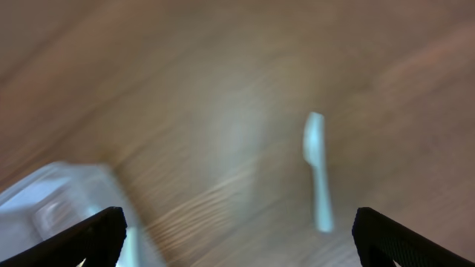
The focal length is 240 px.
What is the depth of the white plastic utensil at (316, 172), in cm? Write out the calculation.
Physical size ≈ 17.7 cm
Endpoints: (311, 113), (322, 232)
Size in the image = sqrt((322 - 311)^2 + (232 - 113)^2) = 120 px
Distance from the camera = focal length * physical size / size in the image = 240 * 17.7 / 120 = 35.4 cm
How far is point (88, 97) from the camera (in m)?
0.41
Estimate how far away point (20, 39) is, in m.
0.43
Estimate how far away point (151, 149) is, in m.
0.40
